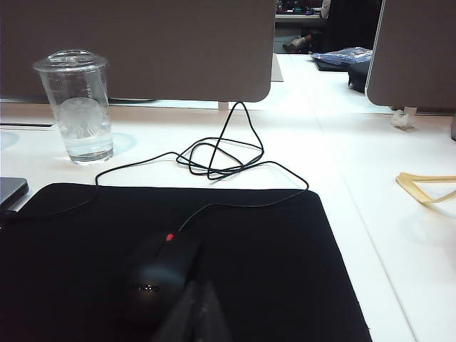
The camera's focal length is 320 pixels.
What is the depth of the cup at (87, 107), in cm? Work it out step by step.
Physical span ~ 16.4 cm
Endpoints: (65, 51), (108, 159)
Span in the image = sqrt((108 - 65)**2 + (159 - 51)**2) = 116 px
Depth = focal length * physical span / span in the image = 320 * 16.4 / 116 = 45.2 cm
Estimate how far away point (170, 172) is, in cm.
47.5
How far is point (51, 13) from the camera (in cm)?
63.9
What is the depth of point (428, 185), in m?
0.45
